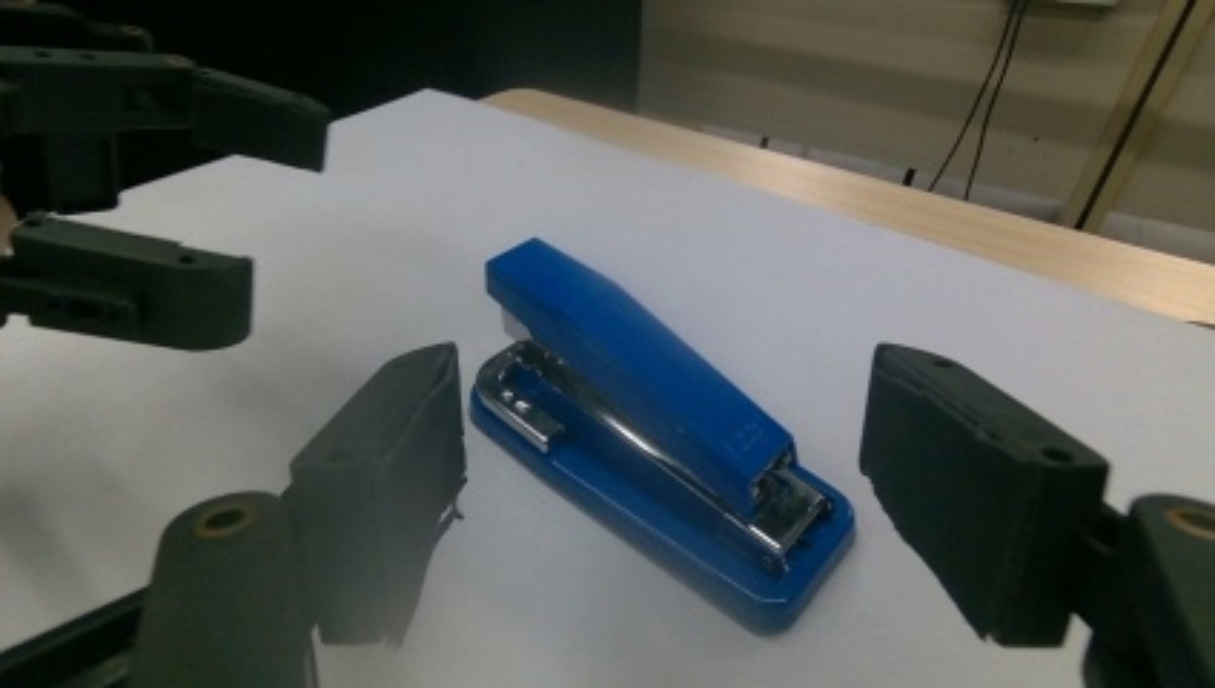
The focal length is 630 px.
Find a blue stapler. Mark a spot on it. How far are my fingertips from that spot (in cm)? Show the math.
Where the fingertips would meet: pixel (655, 379), depth ≈ 11.2 cm
Blue stapler: pixel (606, 405), depth ≈ 19.8 cm
Forward = object depth - fingertip depth = 19.8 - 11.2 = 8.6 cm
Right of the fingertips ≈ -0.9 cm
Down from the fingertips ≈ 1.3 cm
Total distance = √(forward² + right² + down²) = √(8.6² + (-0.9)² + 1.3²) = 8.7 cm
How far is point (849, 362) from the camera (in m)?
0.243
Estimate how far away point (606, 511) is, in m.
0.189
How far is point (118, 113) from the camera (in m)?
0.176
